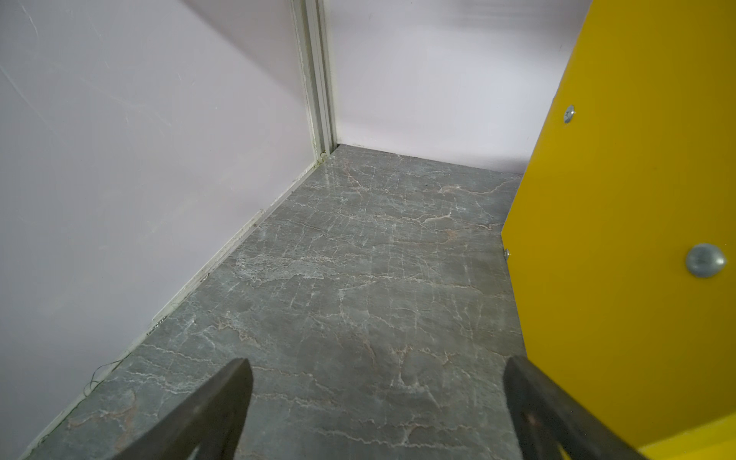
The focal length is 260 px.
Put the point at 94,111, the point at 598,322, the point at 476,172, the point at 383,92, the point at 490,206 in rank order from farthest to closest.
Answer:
the point at 383,92, the point at 476,172, the point at 490,206, the point at 94,111, the point at 598,322

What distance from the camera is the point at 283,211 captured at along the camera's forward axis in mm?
340

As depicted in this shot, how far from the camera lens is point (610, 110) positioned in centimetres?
13.6

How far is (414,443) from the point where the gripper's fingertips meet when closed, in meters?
0.108

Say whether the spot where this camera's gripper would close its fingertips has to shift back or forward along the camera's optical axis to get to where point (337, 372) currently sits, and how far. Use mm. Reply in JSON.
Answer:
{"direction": "forward", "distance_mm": 102}

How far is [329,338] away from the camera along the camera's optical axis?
0.703ft

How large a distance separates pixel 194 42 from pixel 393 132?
292 mm

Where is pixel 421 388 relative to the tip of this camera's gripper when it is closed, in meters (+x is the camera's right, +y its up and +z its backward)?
(0.035, -0.058, -0.092)

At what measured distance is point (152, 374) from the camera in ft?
0.655

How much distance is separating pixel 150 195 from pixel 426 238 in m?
0.270

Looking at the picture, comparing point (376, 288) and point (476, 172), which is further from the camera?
point (476, 172)

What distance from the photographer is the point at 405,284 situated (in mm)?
250

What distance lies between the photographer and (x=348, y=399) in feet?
0.598

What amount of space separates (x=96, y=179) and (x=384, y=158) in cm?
33.6

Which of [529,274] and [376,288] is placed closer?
[529,274]

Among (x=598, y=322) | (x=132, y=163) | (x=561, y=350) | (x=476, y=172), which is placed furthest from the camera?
(x=476, y=172)

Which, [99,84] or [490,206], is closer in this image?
[99,84]

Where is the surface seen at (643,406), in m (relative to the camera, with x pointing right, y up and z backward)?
(0.105, -0.066, -0.100)

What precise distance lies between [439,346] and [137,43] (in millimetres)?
331

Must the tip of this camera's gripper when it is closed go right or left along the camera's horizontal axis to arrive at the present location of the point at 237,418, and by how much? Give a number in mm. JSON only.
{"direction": "left", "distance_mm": 45}

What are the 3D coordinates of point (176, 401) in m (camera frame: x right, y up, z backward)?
(-0.140, -0.117, -0.184)

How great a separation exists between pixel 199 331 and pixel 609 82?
1.084 ft

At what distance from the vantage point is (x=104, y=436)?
0.171 meters

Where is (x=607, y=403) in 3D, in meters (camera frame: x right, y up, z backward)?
(0.108, -0.076, -0.118)

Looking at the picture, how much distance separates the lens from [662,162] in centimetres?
10.2

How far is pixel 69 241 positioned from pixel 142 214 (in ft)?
0.158

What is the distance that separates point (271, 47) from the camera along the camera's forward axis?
33.7cm
